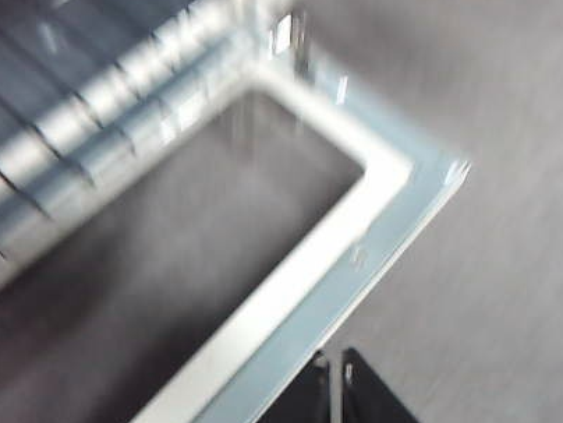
Which object has the greater depth, pixel x=402, y=28 or pixel x=234, y=53? pixel x=402, y=28
So is pixel x=343, y=204 further from the camera than 7 inches, would you say? yes
What's the camera depth reading for pixel x=463, y=4? approximately 17.7 inches
Farther one, pixel x=541, y=422 or pixel x=553, y=10? pixel x=553, y=10
If you measured straight from pixel x=541, y=422 to pixel x=463, y=4 with a ruler, what would you get? approximately 11.4 inches
Camera distance of pixel x=414, y=13? approximately 17.4 inches
distance from pixel x=414, y=13 to pixel x=234, y=53? approximately 5.8 inches
